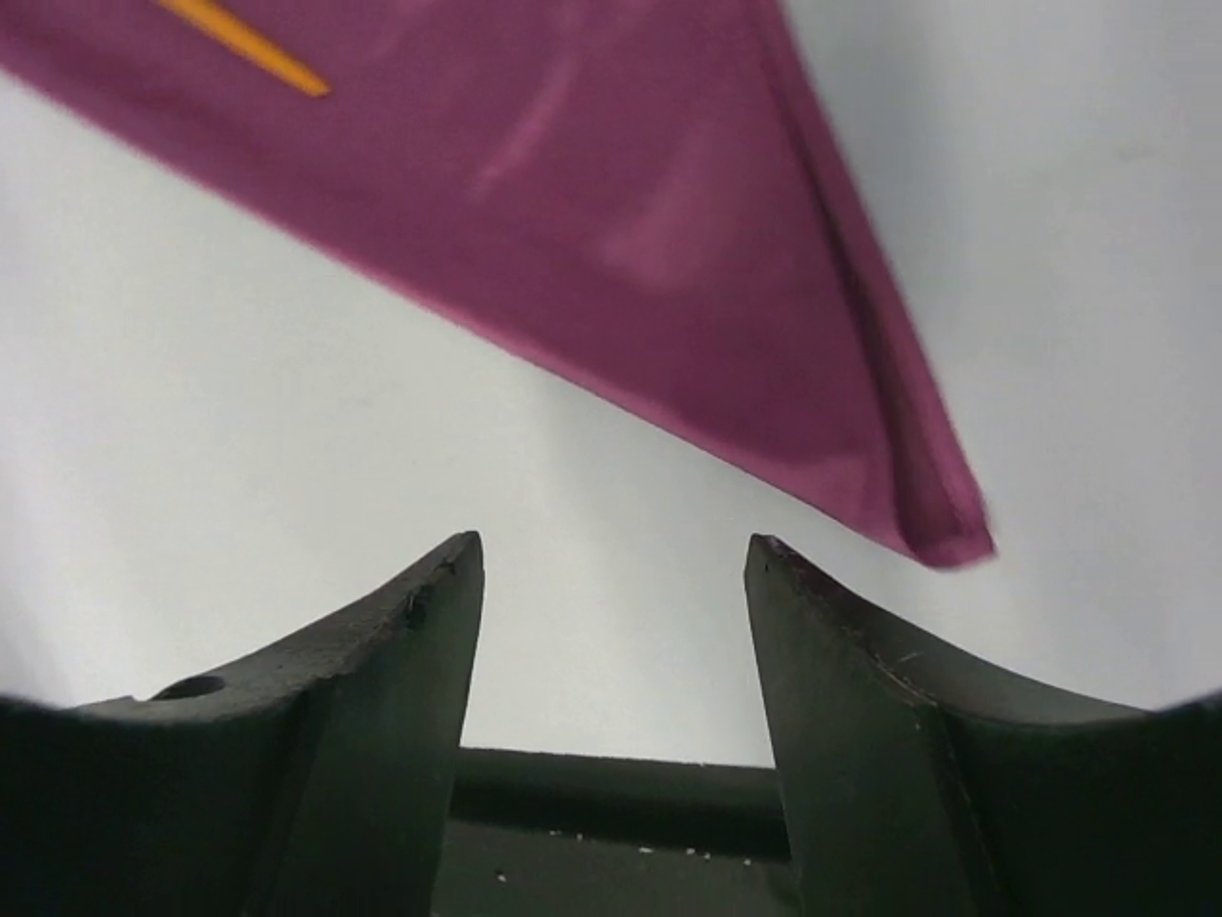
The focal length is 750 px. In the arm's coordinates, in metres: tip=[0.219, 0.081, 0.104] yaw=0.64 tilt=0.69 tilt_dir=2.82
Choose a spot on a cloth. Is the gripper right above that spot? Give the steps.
Cloth: pixel (608, 182)
Where the gripper would land: (741, 432)
Offset right in the picture ≈ -0.043 m
Offset up in the picture ≈ 0.071 m
Picture right, in the arm's axes = (cos(yaw), sin(yaw)) = (cos(0.64), sin(0.64)) = (0.802, 0.597)
Picture up, in the arm's axes = (-sin(yaw), cos(yaw)) = (-0.597, 0.802)
Move = offset right × picture right + offset up × picture up = -0.043 × (0.802, 0.597) + 0.071 × (-0.597, 0.802) = (-0.077, 0.031) m
Goal = tip + move = (0.219, 0.081) + (-0.077, 0.031) = (0.142, 0.112) m
Distance to move = √((-0.077)² + 0.031²) = 0.083 m
Lined up (within 0.02 m)? 0.083 ≥ 0.02, so no
